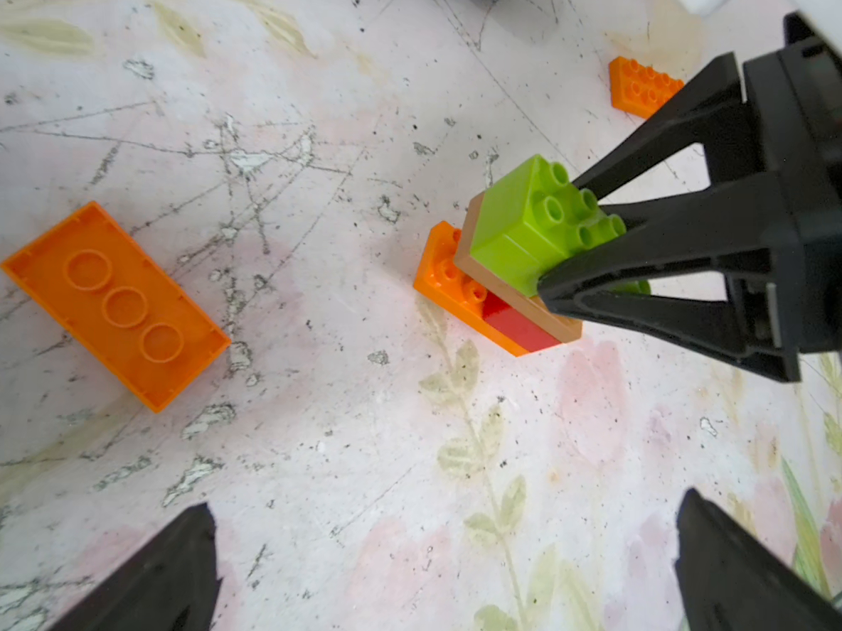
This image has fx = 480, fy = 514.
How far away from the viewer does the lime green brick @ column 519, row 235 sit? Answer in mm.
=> Looks like 160mm.
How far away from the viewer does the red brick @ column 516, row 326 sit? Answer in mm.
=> Looks like 204mm.
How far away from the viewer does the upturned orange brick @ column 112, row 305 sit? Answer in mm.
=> Looks like 158mm.
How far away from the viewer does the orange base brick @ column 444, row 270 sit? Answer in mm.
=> Looks like 196mm.
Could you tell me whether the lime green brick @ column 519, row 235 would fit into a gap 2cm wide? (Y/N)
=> N
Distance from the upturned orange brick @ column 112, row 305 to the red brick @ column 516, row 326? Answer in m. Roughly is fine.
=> It comes to 0.15m.
